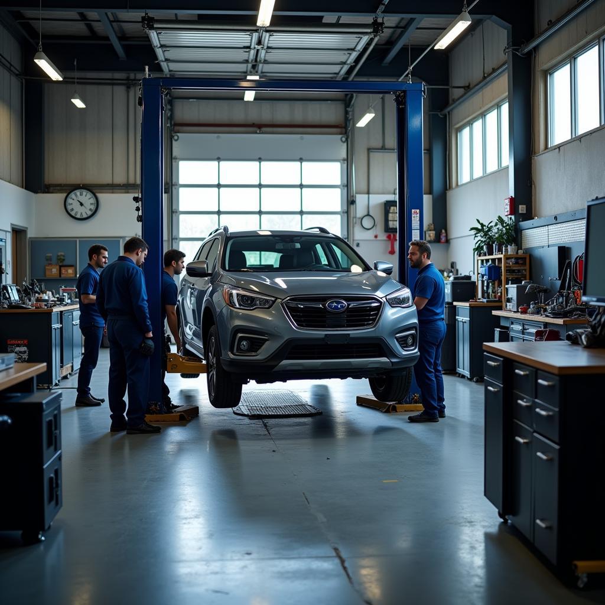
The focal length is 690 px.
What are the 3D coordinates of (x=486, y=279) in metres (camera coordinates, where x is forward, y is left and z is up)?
(11.44, -3.04, 0.38)

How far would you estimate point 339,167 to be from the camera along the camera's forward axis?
1756 cm

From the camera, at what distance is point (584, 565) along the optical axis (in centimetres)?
284

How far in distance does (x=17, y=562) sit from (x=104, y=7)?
10083 mm

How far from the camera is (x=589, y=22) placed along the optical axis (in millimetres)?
9938

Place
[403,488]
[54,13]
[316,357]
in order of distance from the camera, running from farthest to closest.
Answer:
[54,13] → [316,357] → [403,488]

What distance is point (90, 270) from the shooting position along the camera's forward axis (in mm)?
7961

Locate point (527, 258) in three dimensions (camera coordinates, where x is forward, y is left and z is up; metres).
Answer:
(11.14, -3.62, 0.71)

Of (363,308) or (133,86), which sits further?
(133,86)

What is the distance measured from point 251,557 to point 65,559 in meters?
0.87

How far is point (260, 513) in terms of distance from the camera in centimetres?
388

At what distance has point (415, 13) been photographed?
11664 millimetres

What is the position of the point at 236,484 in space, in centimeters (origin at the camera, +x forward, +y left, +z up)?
(451, 43, -118)

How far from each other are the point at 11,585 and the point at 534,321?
6.58m

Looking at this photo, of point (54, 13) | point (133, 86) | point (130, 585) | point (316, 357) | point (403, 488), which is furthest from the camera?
point (133, 86)

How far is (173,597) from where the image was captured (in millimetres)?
2807

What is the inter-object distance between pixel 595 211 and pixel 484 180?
1153 cm

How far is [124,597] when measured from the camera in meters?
2.82

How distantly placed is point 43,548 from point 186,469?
61.6 inches

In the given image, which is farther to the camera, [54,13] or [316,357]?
[54,13]

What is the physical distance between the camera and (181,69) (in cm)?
1523

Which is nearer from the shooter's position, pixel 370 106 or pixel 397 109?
pixel 397 109

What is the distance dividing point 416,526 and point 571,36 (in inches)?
363
